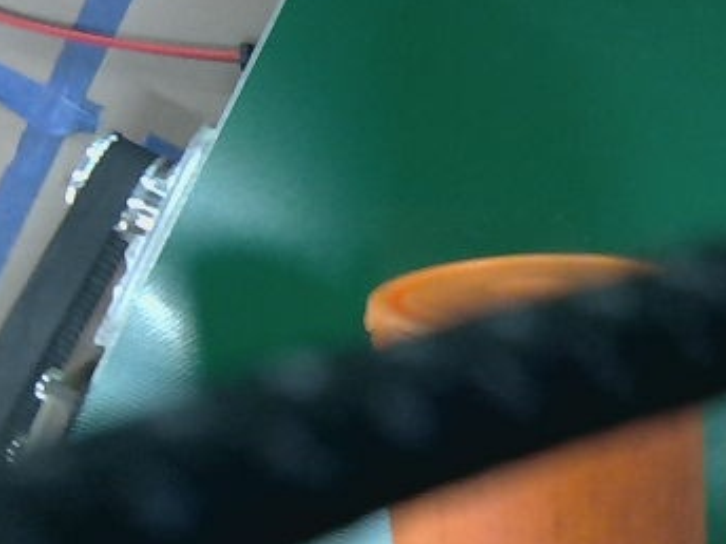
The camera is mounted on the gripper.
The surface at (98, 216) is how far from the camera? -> Somewhere near 21.8 cm.
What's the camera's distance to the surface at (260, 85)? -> 18.3 cm or so.
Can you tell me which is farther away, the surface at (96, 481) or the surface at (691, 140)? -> the surface at (691, 140)
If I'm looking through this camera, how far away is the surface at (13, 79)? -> 25.8 cm, roughly.
